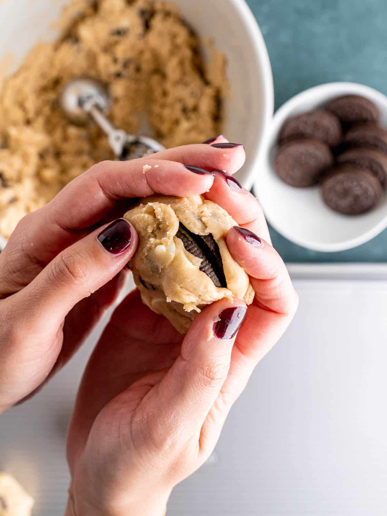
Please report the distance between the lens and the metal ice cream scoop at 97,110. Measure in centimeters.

52.9 cm

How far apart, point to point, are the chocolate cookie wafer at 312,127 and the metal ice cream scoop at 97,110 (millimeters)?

159 mm

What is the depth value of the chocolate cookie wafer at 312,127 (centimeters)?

52.4 cm

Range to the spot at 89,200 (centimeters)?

35.5 cm

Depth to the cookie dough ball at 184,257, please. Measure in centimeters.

32.4 cm

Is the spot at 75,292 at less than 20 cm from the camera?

No

